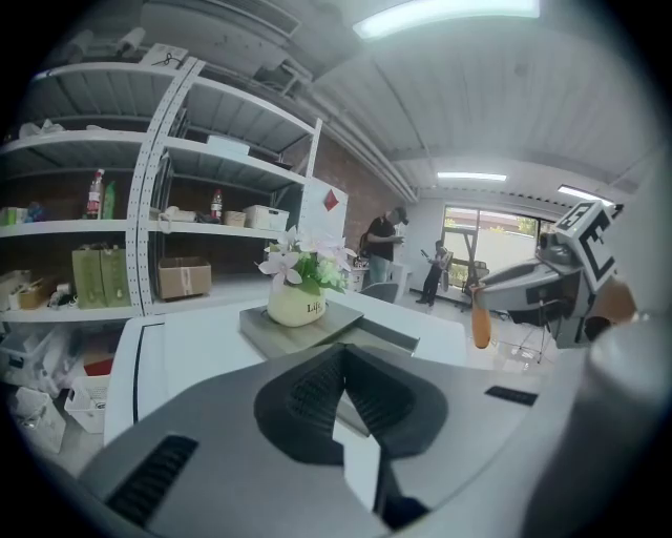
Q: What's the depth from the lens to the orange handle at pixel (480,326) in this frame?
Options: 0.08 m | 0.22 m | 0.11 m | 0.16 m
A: 0.16 m
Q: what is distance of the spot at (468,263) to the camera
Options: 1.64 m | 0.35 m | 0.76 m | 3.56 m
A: 3.56 m
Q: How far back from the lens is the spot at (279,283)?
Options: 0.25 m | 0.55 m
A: 0.25 m
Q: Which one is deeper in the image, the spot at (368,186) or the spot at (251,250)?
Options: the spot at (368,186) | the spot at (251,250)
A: the spot at (368,186)
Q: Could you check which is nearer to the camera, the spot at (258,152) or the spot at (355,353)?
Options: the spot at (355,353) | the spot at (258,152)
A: the spot at (355,353)
